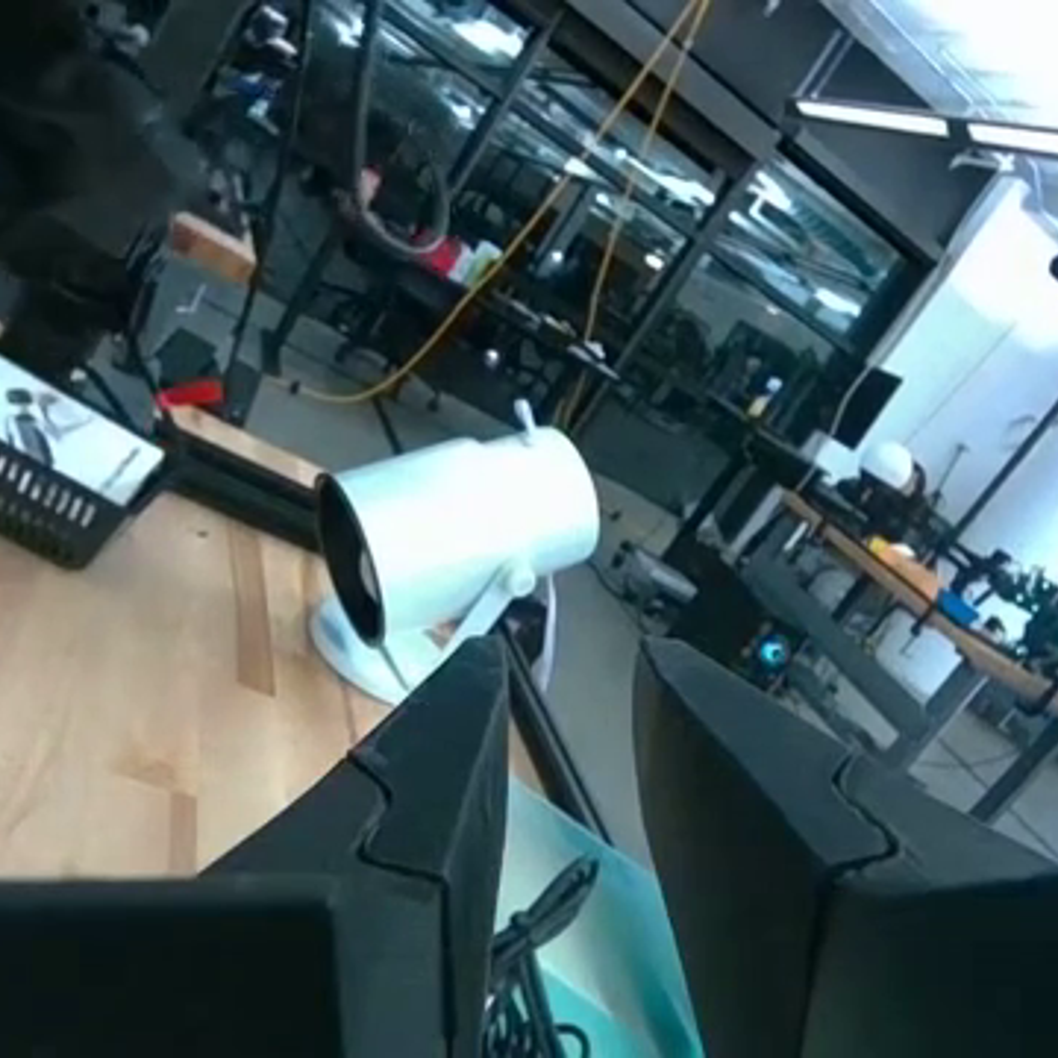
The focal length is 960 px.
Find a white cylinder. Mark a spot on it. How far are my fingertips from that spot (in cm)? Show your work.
Where the fingertips would meet: pixel (593, 689), depth ≈ 10.9 cm
White cylinder: pixel (465, 509), depth ≈ 54.9 cm
Forward = object depth − fingertip depth = 54.9 − 10.9 = 44.0 cm
Right of the fingertips ≈ -3.0 cm
Down from the fingertips ≈ -2.8 cm
Distance = √(forward² + right² + down²) = √(44.0² + (-3.0)² + (-2.8)²) = 44.2 cm
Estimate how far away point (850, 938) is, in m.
0.061
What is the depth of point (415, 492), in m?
0.542
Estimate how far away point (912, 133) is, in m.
4.264
